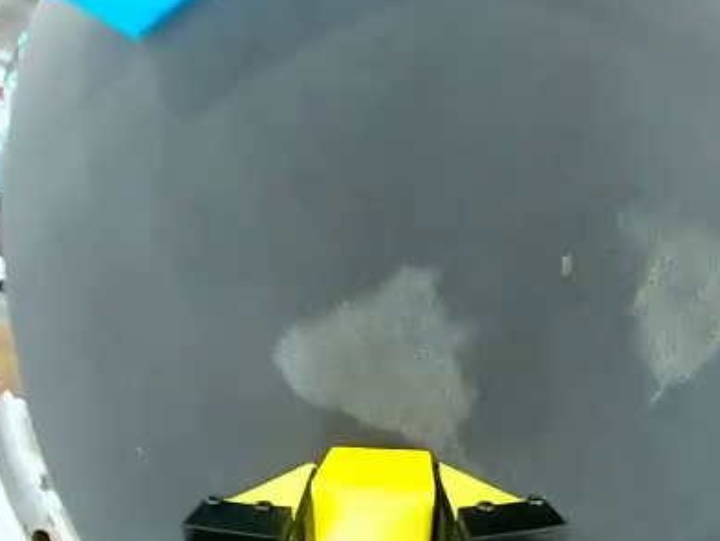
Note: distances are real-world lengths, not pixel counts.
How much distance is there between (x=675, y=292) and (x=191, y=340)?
170mm

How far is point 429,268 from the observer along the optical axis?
11.3 centimetres

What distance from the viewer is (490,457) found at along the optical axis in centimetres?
10.3

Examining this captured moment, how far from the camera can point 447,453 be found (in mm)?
107

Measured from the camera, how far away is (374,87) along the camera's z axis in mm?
123

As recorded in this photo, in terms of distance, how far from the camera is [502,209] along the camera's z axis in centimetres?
10.8

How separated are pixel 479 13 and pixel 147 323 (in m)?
0.178

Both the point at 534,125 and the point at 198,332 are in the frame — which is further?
the point at 198,332

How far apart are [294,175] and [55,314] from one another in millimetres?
165

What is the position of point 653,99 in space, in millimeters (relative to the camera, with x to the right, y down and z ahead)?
(98, -63, 95)

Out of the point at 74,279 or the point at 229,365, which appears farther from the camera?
the point at 74,279

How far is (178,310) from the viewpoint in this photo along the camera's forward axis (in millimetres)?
140

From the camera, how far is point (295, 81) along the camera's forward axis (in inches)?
5.18

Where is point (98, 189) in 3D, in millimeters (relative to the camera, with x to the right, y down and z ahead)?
(-134, -46, 163)

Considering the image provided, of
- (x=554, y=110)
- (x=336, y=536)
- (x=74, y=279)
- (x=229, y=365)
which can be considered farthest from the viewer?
(x=74, y=279)

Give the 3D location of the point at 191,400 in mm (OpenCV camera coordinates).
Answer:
(-67, 49, 135)

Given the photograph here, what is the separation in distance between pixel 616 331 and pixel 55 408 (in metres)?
0.277

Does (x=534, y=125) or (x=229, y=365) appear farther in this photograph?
(x=229, y=365)

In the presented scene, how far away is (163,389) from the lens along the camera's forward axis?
0.459 feet

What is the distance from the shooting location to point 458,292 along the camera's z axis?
111 millimetres

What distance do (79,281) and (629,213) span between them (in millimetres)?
237

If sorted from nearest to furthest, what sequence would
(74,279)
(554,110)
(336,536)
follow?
(336,536) → (554,110) → (74,279)

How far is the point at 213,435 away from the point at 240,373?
0.030 m
